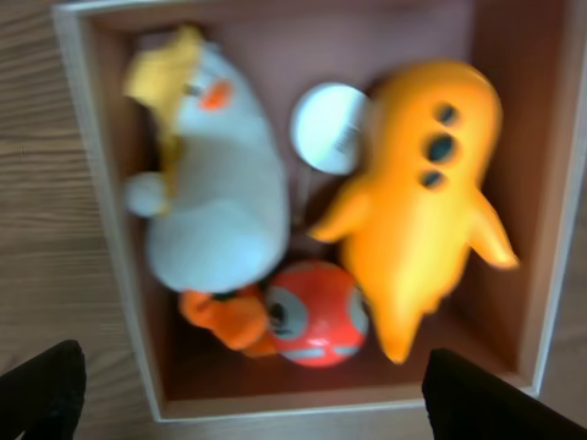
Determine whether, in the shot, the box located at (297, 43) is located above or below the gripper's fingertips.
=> In the shot, the box located at (297, 43) is above the gripper's fingertips.
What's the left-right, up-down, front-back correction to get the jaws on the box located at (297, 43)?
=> In the end effector's own frame, reaching the box takes a move of 0.023 m to the right, 0.064 m up and 0.175 m forward.
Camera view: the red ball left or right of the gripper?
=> Compared with the jaws, the red ball is off to the right.
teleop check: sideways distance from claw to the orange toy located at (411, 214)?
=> To be in line with the orange toy located at (411, 214), the fingertips should slide 0.074 m to the right.
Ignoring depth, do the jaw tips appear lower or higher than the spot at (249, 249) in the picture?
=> In the picture, the jaw tips appear lower than the spot at (249, 249).
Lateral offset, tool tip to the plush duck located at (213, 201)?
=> The arm's lateral step to align the jaws with the plush duck located at (213, 201) is 0.020 m to the left.
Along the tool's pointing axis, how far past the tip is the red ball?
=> Measured along the approach axis, the fingertips are short of the red ball by 0.095 m.
